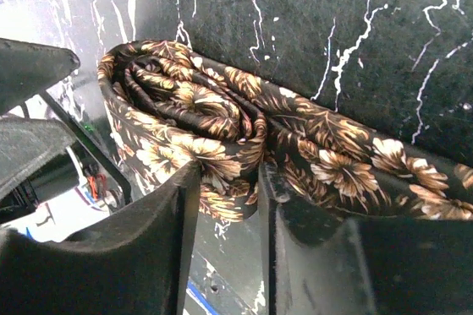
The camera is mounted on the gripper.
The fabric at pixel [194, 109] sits 1.1in from the gripper's fingertips.
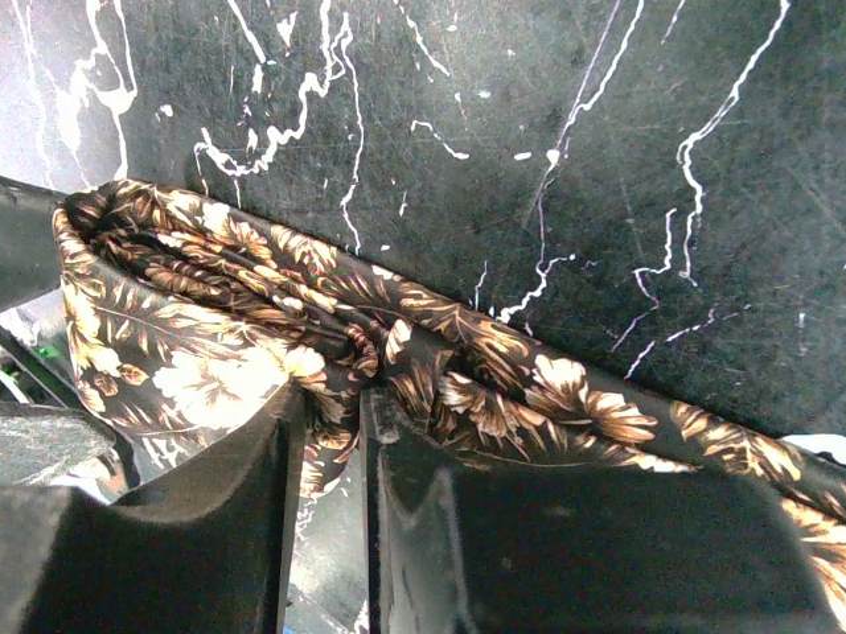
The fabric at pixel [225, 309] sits 1.3in from the gripper's fingertips.
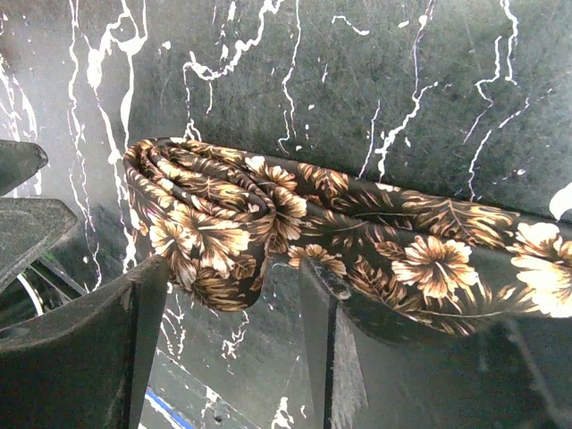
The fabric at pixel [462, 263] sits 3.1in from the gripper's fingertips.
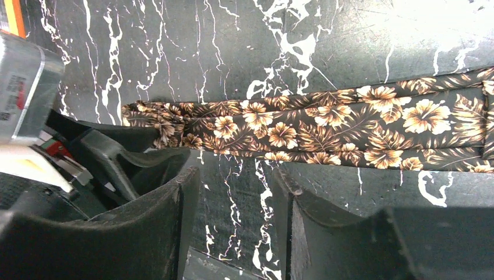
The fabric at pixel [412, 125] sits 4.8in from the gripper's fingertips.
